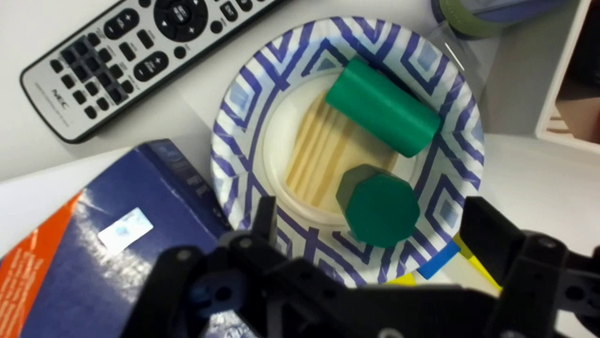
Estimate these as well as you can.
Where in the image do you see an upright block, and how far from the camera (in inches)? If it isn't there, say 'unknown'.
(383, 208), 7.0 in
